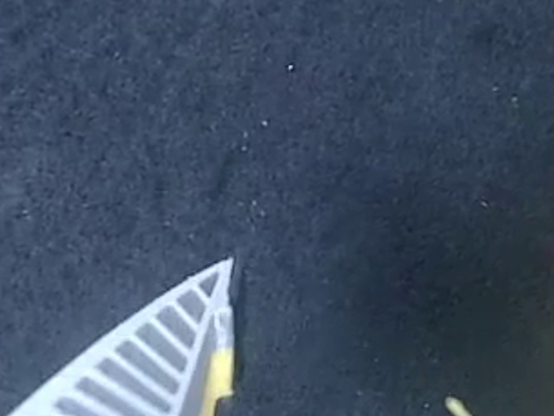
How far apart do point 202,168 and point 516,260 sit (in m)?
0.071

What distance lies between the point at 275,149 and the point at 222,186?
0.043 feet

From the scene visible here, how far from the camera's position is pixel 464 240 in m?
0.177

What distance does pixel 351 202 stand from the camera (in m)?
0.174

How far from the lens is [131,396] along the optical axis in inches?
3.95

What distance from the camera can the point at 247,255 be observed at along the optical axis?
0.174 meters

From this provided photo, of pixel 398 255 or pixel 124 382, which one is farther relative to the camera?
pixel 398 255

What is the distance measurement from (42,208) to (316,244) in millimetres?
56

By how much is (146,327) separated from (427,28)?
9.3 centimetres

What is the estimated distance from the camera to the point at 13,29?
0.542 feet

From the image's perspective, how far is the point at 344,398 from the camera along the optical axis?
0.590 feet

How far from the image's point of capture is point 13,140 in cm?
16.8

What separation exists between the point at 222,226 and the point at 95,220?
0.084 ft

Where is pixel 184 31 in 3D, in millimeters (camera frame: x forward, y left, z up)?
(167, 19, 36)

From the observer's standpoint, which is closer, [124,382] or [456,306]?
[124,382]

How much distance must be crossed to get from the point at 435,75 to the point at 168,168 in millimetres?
59

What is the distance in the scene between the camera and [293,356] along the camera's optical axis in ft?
0.584

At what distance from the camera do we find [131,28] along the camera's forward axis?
167 mm

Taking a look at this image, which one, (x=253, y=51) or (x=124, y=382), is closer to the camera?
(x=124, y=382)

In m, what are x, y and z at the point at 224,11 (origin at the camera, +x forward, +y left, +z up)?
(0.167, 0.011, 0.040)

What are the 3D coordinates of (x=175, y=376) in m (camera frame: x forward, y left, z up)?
(0.105, 0.012, -0.021)
